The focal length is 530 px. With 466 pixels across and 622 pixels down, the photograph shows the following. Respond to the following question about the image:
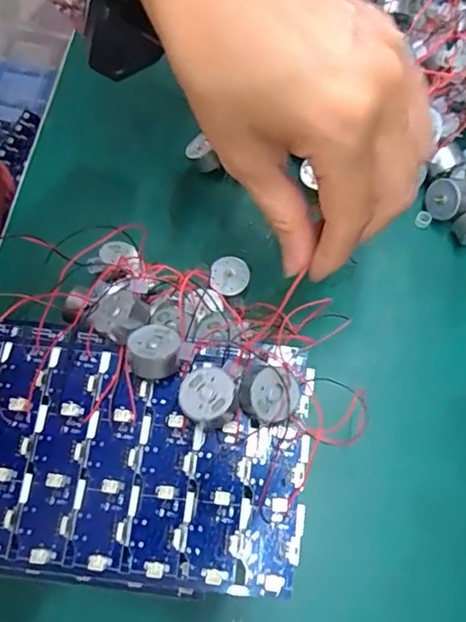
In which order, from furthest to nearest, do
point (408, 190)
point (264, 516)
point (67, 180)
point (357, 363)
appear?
point (67, 180) → point (357, 363) → point (264, 516) → point (408, 190)

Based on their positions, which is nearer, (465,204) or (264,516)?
(264,516)

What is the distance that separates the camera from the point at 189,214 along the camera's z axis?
0.32m

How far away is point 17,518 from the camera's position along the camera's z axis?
22.8 centimetres

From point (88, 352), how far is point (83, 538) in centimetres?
8.1

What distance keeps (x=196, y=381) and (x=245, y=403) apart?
0.02m

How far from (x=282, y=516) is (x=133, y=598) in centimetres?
9.5

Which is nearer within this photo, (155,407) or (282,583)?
(282,583)

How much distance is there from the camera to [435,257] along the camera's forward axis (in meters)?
0.31

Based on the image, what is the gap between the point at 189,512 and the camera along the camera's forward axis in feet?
0.74

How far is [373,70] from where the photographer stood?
0.545ft

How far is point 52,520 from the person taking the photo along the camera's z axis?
0.23 metres

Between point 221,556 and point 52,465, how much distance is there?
8.3cm

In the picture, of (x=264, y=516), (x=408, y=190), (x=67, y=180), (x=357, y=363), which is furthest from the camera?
(x=67, y=180)

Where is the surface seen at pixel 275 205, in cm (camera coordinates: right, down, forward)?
(1.7, -4.2, 21.0)

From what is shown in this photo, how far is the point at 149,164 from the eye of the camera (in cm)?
33.3

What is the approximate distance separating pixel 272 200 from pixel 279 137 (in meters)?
0.03

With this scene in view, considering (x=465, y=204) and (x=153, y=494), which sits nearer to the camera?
(x=153, y=494)

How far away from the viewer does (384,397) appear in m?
0.29

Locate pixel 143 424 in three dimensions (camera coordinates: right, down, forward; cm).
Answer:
(-4.0, 5.2, 23.8)

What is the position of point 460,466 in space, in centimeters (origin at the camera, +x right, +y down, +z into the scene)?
(12.0, 8.2, 27.4)

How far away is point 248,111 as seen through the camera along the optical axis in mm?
178
